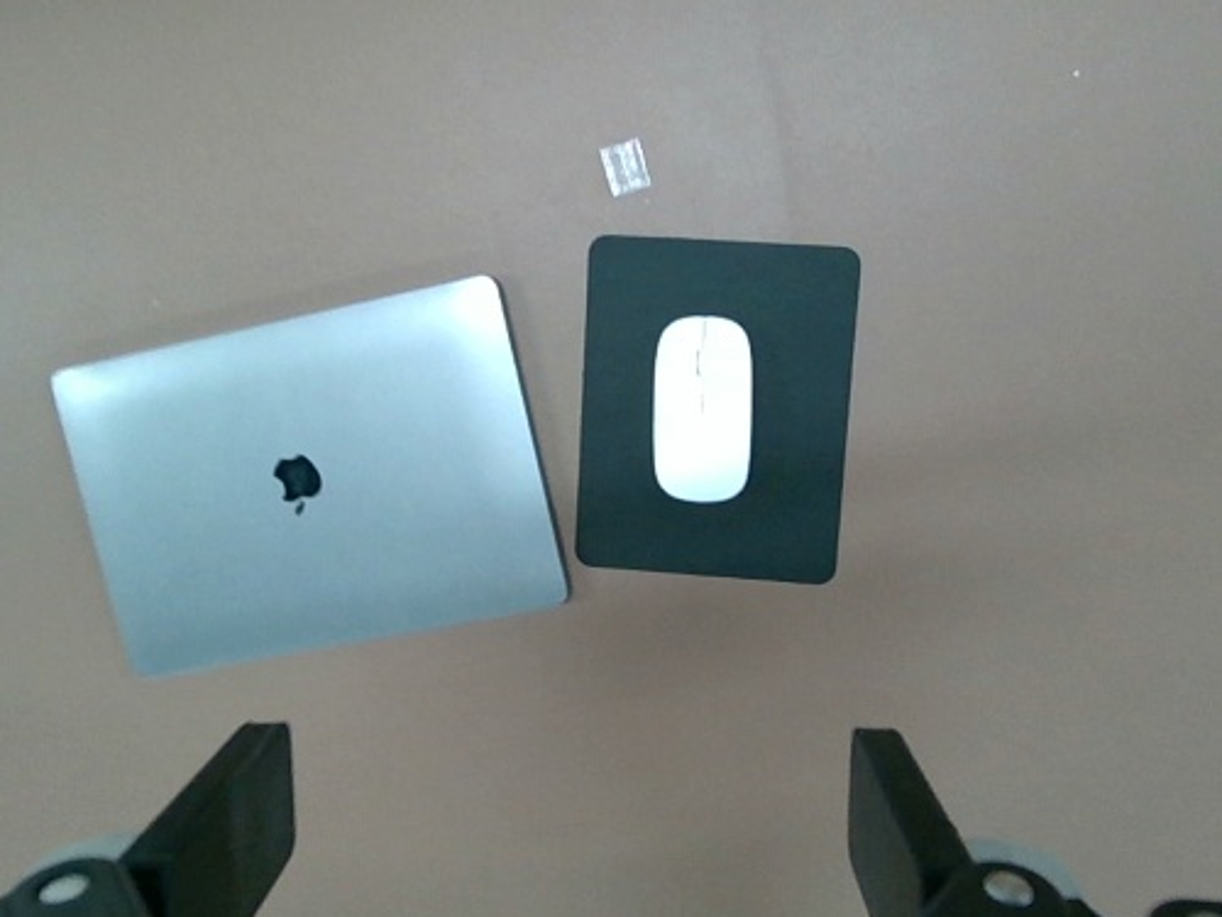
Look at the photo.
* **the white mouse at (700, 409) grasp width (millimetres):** 60
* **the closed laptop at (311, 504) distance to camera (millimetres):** 599
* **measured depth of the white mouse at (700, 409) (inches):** 23
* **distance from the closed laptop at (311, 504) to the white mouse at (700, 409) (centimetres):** 25
